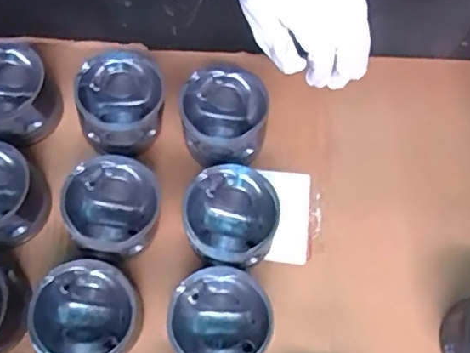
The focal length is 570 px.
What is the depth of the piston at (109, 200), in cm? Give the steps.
Edges: (111, 154), (111, 254)
Actual size: about 9.3 cm
Size in the image = 254 - 154 = 100 px
Depth = focal length * actual size / size in the image = 570 * 9.3 / 100 = 53.0 cm
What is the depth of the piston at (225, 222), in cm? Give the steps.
Edges: (231, 163), (231, 265)
Actual size: about 9.5 cm
Size in the image = 265 - 163 = 102 px
Depth = focal length * actual size / size in the image = 570 * 9.5 / 102 = 53.1 cm
